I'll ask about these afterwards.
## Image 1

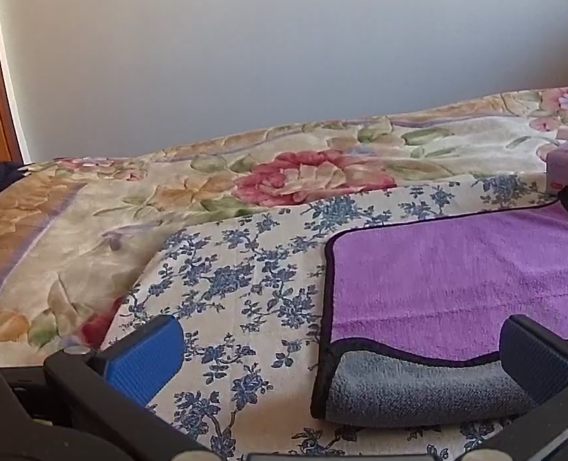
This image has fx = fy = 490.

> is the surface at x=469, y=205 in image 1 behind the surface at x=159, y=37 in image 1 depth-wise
no
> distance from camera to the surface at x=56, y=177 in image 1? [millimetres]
942 millimetres
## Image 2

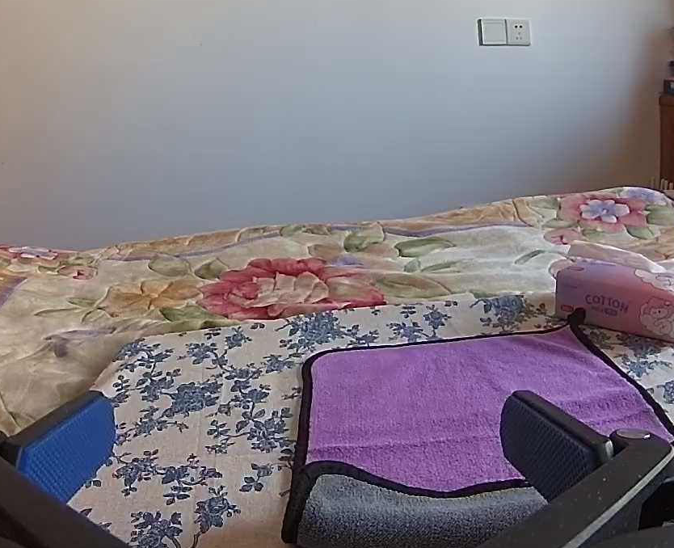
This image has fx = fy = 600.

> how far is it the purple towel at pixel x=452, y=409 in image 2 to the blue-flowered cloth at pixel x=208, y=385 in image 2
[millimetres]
237 millimetres
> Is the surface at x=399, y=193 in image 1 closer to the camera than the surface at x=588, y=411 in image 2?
no
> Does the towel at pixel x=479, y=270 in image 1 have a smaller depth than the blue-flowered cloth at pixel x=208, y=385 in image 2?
yes
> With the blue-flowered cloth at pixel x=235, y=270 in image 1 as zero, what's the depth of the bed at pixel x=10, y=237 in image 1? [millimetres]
154 millimetres
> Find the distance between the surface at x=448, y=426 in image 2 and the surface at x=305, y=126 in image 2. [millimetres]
1516 millimetres
